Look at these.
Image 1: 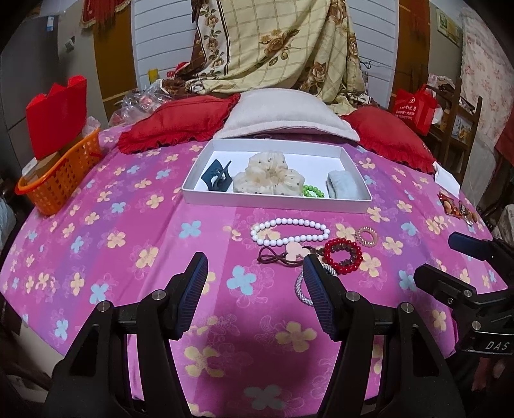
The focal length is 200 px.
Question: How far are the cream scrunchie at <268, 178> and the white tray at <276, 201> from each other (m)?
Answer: 0.051

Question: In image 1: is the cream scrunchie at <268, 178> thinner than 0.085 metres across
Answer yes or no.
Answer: no

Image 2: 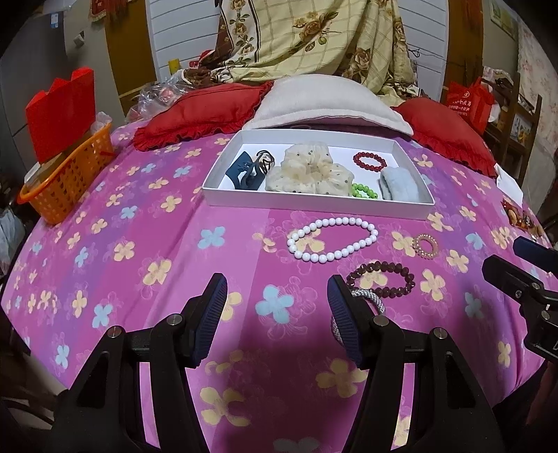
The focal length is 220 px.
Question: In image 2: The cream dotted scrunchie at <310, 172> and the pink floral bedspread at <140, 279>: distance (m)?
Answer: 0.276

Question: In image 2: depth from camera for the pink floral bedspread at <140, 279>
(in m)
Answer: 0.226

